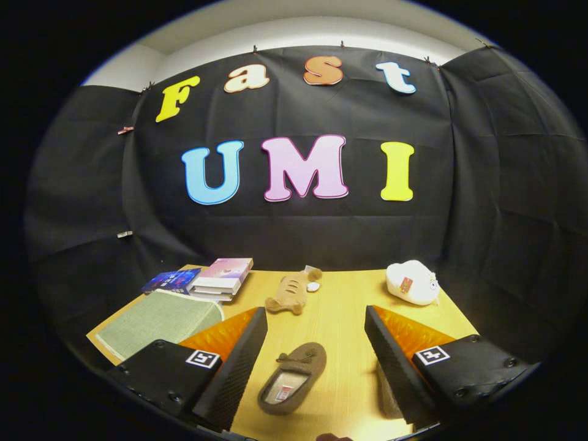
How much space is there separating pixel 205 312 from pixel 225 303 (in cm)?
31.9

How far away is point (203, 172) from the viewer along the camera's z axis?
89.6 cm

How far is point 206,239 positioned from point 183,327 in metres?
0.753

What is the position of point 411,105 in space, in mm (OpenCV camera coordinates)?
(579, -703, 738)

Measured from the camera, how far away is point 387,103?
0.755 metres

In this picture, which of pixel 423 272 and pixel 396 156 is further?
pixel 396 156

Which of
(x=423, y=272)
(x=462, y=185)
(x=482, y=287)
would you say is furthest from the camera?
(x=462, y=185)

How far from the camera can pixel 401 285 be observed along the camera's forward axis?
492 mm

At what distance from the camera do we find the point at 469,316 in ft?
2.026

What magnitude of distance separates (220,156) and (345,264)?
84.0 cm

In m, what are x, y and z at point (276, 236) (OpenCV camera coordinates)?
(-0.081, 0.084, 0.915)

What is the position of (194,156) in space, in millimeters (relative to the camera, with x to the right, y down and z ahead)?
(-513, -372, 886)

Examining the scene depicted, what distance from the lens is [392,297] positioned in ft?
1.867

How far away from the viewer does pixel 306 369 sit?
0.284 m

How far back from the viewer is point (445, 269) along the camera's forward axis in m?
0.858

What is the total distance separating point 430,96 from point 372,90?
0.365 m

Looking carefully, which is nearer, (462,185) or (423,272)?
(423,272)

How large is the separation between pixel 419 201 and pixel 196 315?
3.284 ft

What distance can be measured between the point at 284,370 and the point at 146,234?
1144 mm

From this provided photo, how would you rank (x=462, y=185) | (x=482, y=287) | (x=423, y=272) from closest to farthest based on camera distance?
1. (x=423, y=272)
2. (x=482, y=287)
3. (x=462, y=185)

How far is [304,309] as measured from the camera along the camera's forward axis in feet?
1.890

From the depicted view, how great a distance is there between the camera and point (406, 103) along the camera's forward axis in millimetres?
740
